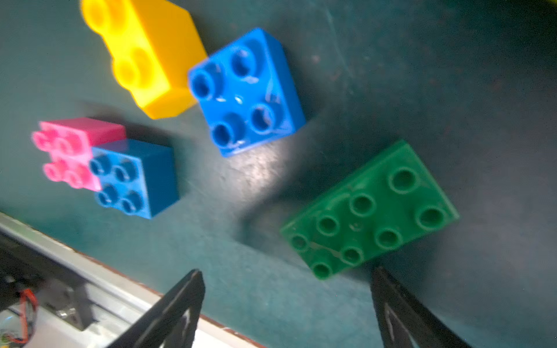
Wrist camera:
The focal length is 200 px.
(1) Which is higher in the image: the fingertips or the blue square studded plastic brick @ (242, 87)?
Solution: In the image, the blue square studded plastic brick @ (242, 87) appears higher than the fingertips.
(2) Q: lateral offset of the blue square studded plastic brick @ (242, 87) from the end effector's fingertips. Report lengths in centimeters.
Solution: Approximately 1.4cm to the left.
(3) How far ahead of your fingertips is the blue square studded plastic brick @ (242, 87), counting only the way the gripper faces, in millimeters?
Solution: 8mm.
